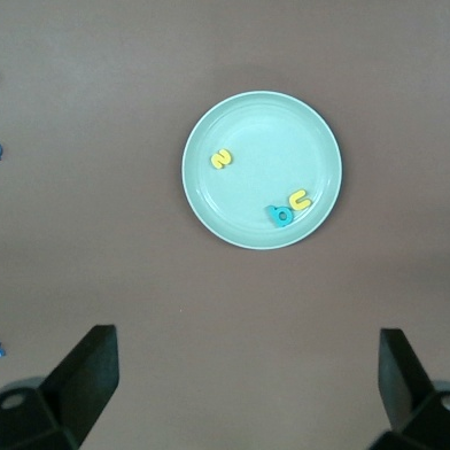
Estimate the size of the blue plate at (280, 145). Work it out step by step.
Real span ~ 19.9 cm
Opposite edges: (183, 169), (341, 169)
Span in the image = 341 - 183 = 158 px
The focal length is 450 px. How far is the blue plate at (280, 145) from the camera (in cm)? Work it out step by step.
Distance = focal length * real span / span in the image = 450 * 19.9 / 158 = 56.7 cm
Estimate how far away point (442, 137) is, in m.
0.571
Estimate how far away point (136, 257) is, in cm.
59.9
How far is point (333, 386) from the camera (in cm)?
61.9
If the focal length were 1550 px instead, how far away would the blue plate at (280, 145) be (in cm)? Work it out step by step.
Distance = focal length * real span / span in the image = 1550 * 19.9 / 158 = 195.2 cm
